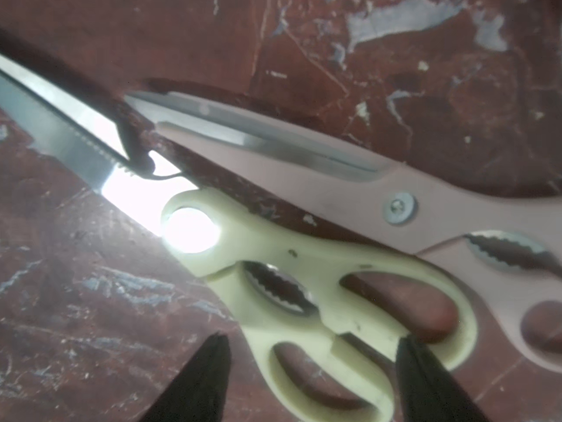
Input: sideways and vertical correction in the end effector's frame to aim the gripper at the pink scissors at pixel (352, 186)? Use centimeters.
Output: 1.2 cm right, 4.4 cm up
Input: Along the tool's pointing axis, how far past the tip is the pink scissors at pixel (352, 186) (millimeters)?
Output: ~21 mm
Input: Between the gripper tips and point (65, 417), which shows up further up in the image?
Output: the gripper tips
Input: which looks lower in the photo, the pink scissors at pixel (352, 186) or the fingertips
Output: the fingertips
